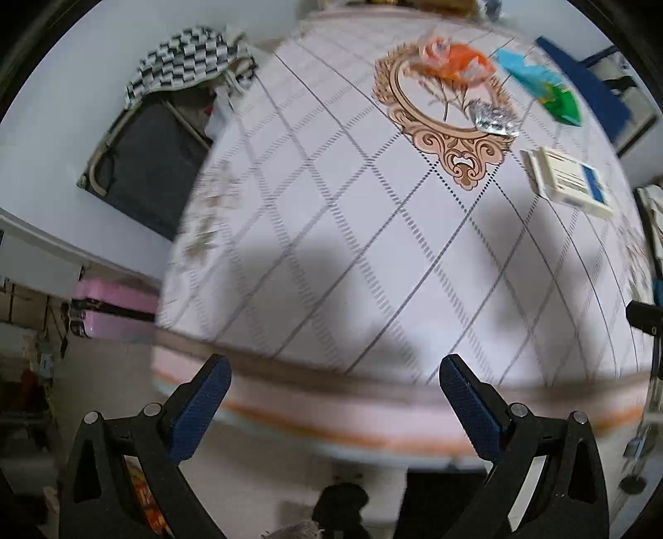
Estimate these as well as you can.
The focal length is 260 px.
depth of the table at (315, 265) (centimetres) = 23.6
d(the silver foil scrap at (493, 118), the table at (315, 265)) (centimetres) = 32.1
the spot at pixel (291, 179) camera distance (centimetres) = 26.8
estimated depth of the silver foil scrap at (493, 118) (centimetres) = 25.3
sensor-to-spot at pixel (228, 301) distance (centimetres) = 24.3
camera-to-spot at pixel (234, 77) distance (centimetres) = 64.9
